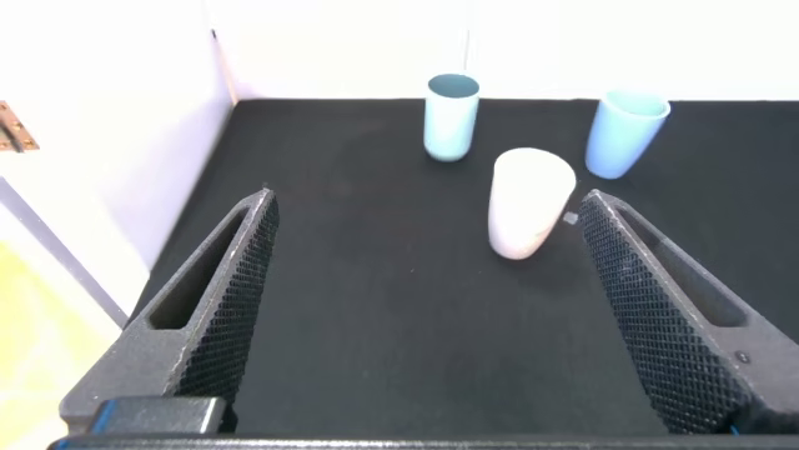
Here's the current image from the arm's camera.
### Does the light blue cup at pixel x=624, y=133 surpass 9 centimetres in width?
No.

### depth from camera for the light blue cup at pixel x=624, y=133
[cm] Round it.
Its depth is about 48 centimetres.

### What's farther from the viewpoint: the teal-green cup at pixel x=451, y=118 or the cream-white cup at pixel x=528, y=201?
The teal-green cup is farther.

